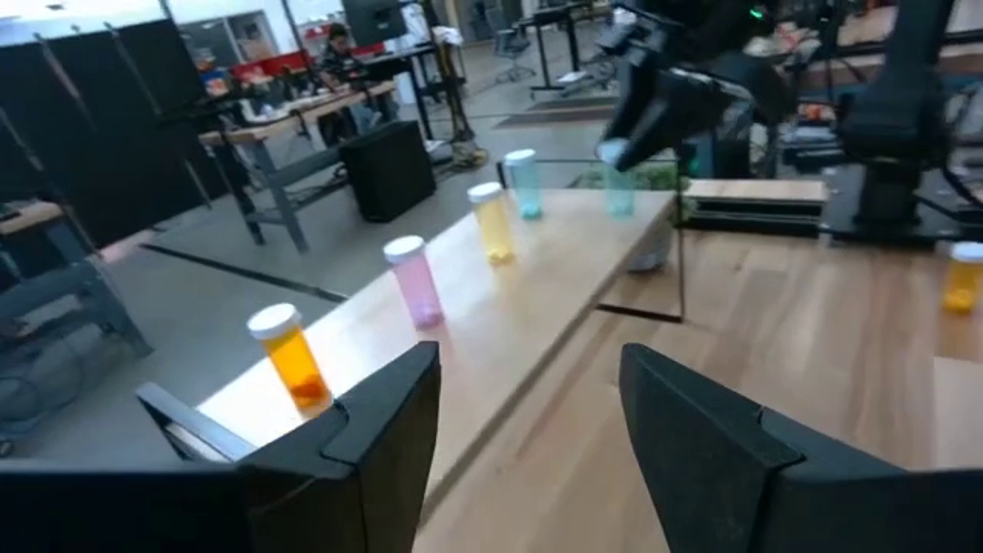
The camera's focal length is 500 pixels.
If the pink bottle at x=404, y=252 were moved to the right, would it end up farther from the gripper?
No.
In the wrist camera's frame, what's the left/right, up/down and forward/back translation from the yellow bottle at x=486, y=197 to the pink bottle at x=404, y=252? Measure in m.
Left 0.051 metres, down 0.048 metres, back 0.074 metres.
